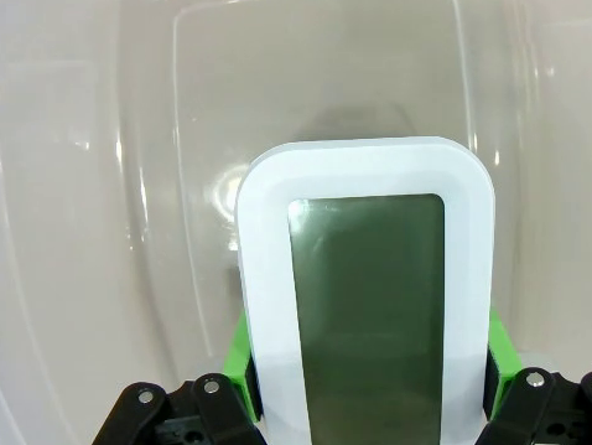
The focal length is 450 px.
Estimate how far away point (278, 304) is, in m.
0.108
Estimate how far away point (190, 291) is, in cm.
17.9
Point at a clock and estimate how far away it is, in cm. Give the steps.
Pixel: (365, 295)
Edges: (246, 305), (490, 300)
Apparent size = sqrt((490 - 246)^2 + (305 - 300)^2) = 244 px
Actual size: about 6.1 cm
Depth = focal length * actual size / apparent size = 450 * 6.1 / 244 = 11.2 cm
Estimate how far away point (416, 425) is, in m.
0.113
